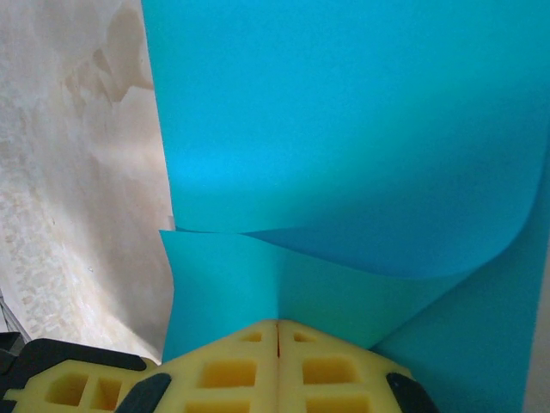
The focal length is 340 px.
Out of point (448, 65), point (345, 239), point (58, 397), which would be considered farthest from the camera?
point (58, 397)

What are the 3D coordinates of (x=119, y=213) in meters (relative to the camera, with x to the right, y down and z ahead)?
(-0.070, 0.002, 0.151)

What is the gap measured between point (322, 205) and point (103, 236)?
13.5 centimetres

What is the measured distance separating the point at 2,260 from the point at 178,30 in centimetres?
49.9

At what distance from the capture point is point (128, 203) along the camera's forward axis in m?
0.141

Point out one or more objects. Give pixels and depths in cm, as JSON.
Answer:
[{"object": "paper", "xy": [344, 112], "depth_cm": 6.9}]

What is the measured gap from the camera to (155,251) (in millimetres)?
135

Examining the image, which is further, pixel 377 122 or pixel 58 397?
pixel 58 397

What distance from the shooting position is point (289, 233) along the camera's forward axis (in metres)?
0.086

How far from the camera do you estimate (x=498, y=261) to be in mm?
57

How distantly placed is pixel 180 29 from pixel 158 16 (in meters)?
0.011

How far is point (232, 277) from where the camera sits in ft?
0.341

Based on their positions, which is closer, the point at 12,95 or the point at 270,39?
the point at 270,39

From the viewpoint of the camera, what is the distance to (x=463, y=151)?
57mm

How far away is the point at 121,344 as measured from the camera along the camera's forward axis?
0.631 feet

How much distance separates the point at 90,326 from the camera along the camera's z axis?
0.227 m

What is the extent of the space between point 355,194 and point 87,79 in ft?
0.420

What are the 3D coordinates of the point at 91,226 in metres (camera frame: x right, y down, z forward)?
(-0.098, 0.009, 0.179)
